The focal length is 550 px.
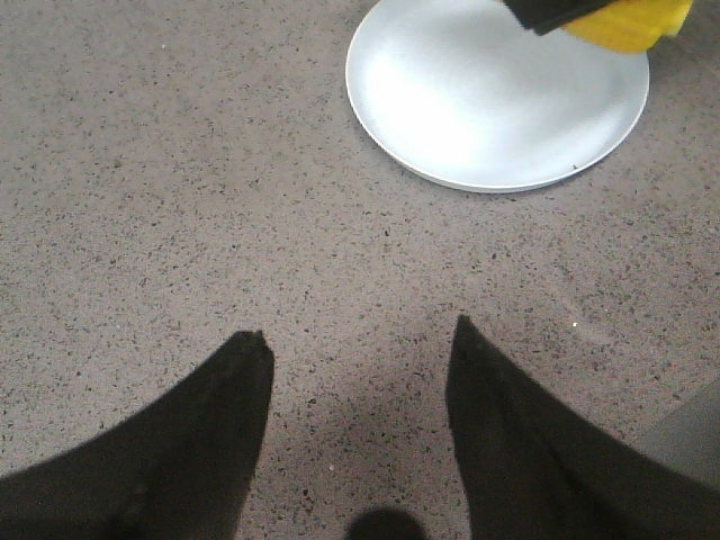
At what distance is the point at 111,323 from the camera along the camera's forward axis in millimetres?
311

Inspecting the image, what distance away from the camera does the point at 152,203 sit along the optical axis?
0.344 m

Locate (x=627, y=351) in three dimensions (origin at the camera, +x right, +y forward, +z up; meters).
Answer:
(0.134, 0.279, -0.053)

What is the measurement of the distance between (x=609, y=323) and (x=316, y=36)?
27.1 centimetres

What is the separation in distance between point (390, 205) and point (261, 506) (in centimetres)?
17.4

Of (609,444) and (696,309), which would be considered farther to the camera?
(696,309)

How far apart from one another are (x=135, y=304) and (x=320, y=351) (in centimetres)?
11.1

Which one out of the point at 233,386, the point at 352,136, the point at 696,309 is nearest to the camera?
the point at 233,386

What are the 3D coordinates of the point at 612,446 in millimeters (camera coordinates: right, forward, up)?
(35, 78, -28)

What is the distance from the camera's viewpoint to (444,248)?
1.027 feet

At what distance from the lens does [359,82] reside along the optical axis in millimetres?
354

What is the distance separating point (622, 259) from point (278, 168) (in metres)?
0.207

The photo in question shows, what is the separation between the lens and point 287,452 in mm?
272

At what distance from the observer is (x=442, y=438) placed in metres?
0.267

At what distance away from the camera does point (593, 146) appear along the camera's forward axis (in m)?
0.325

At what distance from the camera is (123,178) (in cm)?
35.5

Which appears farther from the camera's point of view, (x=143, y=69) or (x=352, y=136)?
(x=143, y=69)

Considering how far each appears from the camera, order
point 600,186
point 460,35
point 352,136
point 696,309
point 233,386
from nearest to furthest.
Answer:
point 233,386
point 696,309
point 600,186
point 352,136
point 460,35

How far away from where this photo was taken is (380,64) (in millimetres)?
369

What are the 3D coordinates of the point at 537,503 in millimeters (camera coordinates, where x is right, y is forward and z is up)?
(25, 79, -37)

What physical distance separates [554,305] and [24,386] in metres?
0.286

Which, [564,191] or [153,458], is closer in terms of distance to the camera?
[153,458]

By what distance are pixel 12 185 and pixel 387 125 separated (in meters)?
0.245
